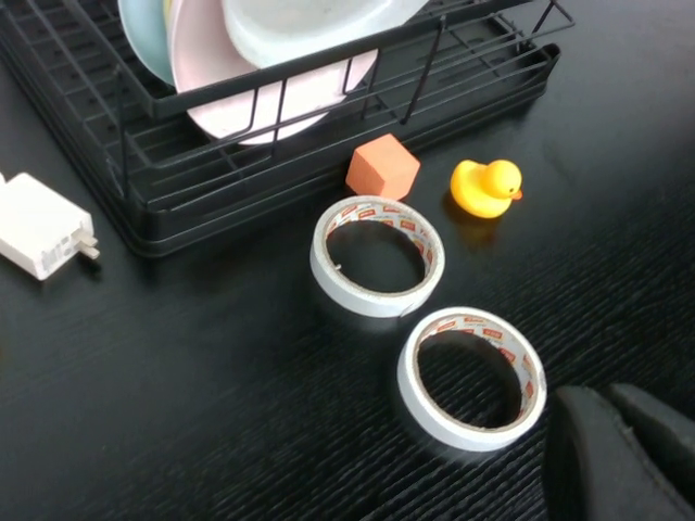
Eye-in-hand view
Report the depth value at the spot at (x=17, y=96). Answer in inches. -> 20.3 inches
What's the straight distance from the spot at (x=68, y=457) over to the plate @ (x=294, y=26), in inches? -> 12.5 inches
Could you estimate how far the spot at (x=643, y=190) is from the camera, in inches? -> 22.9 inches
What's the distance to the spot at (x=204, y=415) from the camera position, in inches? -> 15.2 inches
